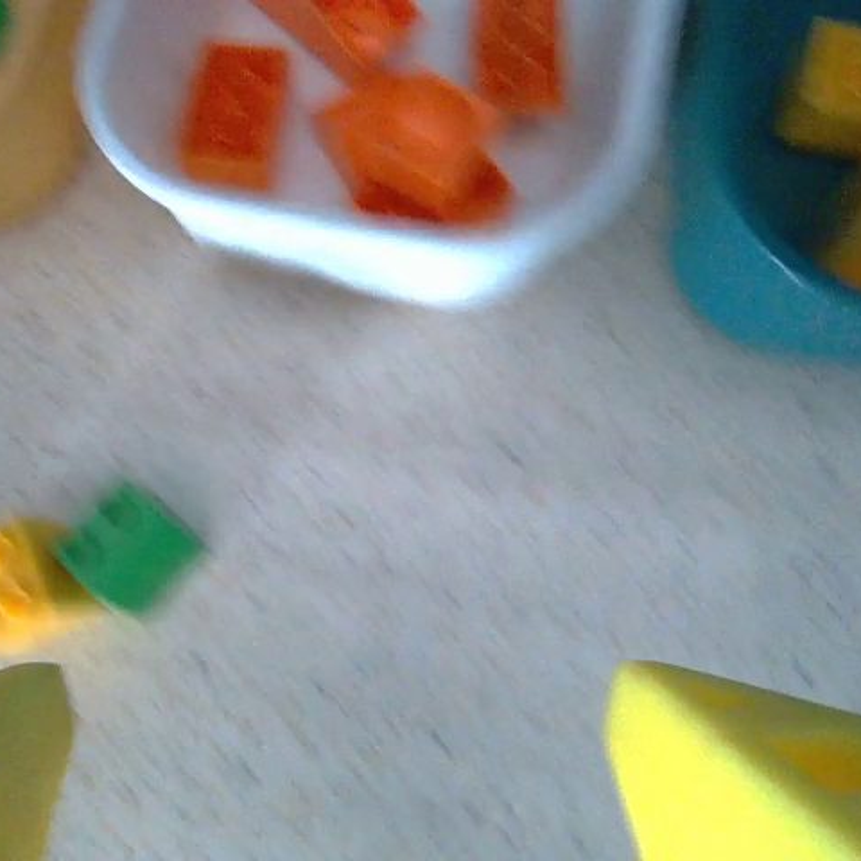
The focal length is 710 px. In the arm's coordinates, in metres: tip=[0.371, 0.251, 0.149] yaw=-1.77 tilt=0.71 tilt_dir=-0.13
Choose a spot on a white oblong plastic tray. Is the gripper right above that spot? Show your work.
White oblong plastic tray: at (122, 40)
Going straight down, the gripper lands at: (364, 652)
Gap right in the image ≈ -0.069 m
Gap up in the image ≈ 0.184 m
Image right, in the arm's axes = (cos(yaw), sin(yaw)) = (cos(-1.77), sin(-1.77)) = (-0.198, -0.980)
Image up, in the arm's axes = (-sin(yaw), cos(yaw)) = (0.980, -0.198)
Move = gap right × image right + gap up × image up = -0.069 × (-0.198, -0.980) + 0.184 × (0.980, -0.198) = (0.194, 0.031) m
Target = tip + move = (0.371, 0.251) + (0.194, 0.031) = (0.565, 0.282) m
Distance to move = √(0.194² + 0.031²) = 0.196 m
Lined up (within 0.02 m)? 0.196 ≥ 0.02, so no
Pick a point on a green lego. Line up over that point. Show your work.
Green lego: at (131, 547)
Going straight down, the gripper lands at: (364, 652)
Gap right in the image ≈ -0.069 m
Gap up in the image ≈ 0.032 m
Image right, in the arm's axes = (cos(yaw), sin(yaw)) = (cos(-1.77), sin(-1.77)) = (-0.198, -0.980)
Image up, in the arm's axes = (-sin(yaw), cos(yaw)) = (0.980, -0.198)
Move = gap right × image right + gap up × image up = -0.069 × (-0.198, -0.980) + 0.032 × (0.980, -0.198) = (0.045, 0.061) m
Target = tip + move = (0.371, 0.251) + (0.045, 0.061) = (0.416, 0.312) m
Distance to move = √(0.045² + 0.061²) = 0.076 m
Lined up to begin with (within 0.02 m)? 0.076 ≥ 0.02, so no
